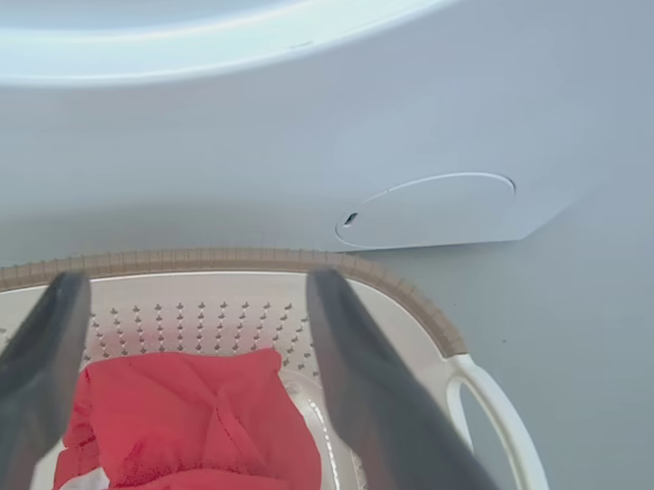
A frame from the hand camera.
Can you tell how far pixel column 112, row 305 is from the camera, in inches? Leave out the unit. 11.4
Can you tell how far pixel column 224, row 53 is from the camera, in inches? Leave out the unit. 8.7
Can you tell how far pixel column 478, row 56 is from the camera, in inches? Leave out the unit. 9.6
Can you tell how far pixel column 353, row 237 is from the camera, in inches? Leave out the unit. 15.3
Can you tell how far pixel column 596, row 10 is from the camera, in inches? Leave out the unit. 9.2
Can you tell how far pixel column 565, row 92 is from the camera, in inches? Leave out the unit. 11.0
